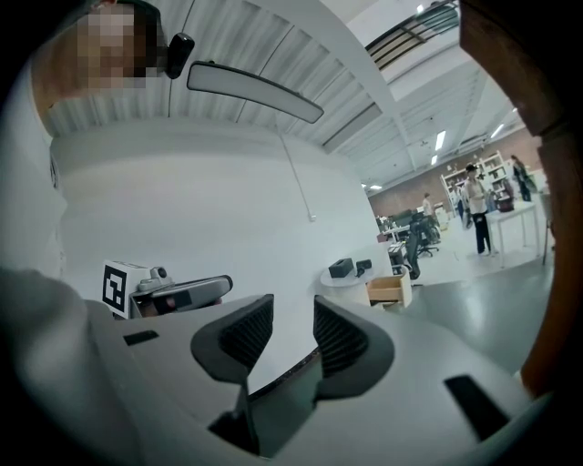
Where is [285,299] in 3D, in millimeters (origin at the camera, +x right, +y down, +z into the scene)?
(-58, 564, 1025)

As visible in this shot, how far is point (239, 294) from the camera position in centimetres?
84.0

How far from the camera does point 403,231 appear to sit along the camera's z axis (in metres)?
3.97

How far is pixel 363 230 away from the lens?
2.17 metres

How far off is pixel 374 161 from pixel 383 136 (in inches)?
48.16

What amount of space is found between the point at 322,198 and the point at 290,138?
95.7cm

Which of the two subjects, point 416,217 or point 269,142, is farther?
point 416,217

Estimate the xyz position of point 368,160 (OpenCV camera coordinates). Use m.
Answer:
(2.046, -1.871, 3.206)

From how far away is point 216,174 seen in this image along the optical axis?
0.97m

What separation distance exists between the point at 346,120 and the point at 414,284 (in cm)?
278.6

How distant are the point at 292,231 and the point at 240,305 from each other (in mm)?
1195

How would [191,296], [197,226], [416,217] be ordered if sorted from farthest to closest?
1. [416,217]
2. [197,226]
3. [191,296]

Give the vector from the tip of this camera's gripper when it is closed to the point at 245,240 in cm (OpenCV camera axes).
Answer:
(-34.4, 2.9, 87.5)

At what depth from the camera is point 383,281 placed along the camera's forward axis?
97.4 cm

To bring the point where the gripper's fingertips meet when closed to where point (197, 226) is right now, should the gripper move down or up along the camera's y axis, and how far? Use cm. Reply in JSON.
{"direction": "up", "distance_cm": 7.6}

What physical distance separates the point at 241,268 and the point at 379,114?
97.13 inches

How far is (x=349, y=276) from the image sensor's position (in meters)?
0.97

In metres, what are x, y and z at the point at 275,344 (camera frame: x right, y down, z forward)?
(-0.131, 0.875, 0.857)

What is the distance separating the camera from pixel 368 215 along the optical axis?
8.188 feet

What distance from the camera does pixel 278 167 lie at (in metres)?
1.40

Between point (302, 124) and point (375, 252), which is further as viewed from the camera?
point (302, 124)

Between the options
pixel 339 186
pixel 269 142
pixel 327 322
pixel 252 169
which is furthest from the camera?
pixel 339 186

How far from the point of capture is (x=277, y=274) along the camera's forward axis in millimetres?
1053

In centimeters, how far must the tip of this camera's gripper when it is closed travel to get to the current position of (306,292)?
117.9

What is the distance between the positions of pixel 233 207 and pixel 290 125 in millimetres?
1372

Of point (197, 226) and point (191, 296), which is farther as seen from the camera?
point (197, 226)

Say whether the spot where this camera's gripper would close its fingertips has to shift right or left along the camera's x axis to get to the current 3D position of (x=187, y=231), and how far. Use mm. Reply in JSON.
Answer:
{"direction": "left", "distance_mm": 675}
